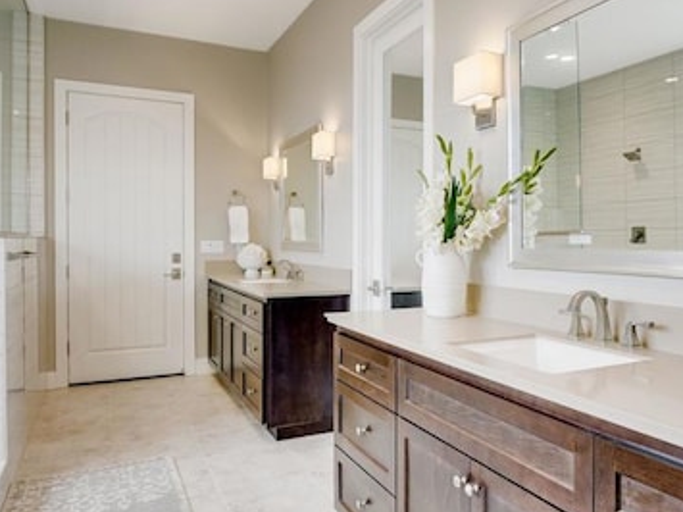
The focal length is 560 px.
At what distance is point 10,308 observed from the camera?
2.90 m

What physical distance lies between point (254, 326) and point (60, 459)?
119 centimetres

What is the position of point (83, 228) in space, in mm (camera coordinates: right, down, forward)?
(-2009, -227, 4632)

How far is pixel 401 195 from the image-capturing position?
3.25 metres

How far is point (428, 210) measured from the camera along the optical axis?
216cm

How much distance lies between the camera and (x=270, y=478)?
2800 millimetres

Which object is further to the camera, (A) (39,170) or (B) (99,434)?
(A) (39,170)

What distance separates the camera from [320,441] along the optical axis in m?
3.26

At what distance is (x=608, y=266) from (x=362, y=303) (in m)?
1.84

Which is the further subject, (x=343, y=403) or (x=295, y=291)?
(x=295, y=291)

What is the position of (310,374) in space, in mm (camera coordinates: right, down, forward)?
(-164, 681, 3289)

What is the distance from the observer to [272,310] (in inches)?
125

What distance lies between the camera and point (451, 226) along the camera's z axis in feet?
6.93

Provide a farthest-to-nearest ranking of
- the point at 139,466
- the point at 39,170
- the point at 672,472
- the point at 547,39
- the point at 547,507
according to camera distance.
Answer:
the point at 39,170 > the point at 139,466 > the point at 547,39 > the point at 547,507 > the point at 672,472

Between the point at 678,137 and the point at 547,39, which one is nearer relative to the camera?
the point at 678,137

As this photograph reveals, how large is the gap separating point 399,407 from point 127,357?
3.56 metres

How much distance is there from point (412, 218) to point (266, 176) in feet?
6.27

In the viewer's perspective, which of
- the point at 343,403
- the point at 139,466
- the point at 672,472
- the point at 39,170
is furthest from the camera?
the point at 39,170

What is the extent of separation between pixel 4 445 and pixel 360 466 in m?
1.75

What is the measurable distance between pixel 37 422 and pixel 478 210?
3228 millimetres

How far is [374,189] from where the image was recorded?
322 centimetres

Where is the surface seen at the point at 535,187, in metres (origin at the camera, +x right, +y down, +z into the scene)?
(0.69, -0.24, 1.91)

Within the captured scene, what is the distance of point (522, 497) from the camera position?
48.4 inches
